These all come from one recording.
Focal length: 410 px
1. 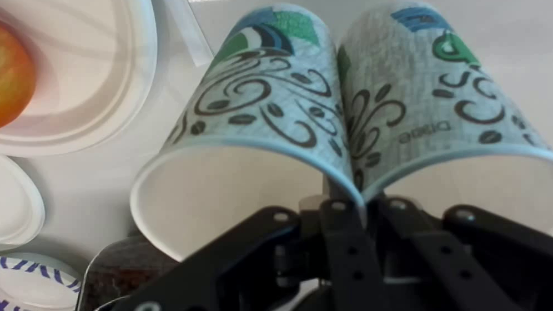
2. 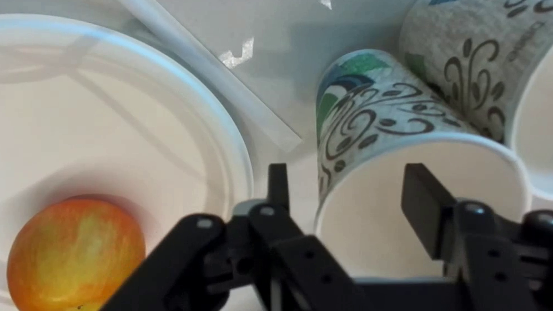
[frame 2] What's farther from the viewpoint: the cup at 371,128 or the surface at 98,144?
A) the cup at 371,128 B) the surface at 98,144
B
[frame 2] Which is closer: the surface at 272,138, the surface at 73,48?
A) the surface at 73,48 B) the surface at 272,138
A
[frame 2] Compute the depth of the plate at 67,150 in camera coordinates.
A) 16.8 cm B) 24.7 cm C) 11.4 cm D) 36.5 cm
B
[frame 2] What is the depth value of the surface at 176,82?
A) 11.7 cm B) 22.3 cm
B
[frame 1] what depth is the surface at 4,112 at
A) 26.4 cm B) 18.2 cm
A
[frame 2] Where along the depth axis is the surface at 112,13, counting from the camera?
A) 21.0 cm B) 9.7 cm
A
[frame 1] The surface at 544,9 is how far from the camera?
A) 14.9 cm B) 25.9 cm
B
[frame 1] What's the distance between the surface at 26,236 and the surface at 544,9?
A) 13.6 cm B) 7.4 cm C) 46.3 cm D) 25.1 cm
C
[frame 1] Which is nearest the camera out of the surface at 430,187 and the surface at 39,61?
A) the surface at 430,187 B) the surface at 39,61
A
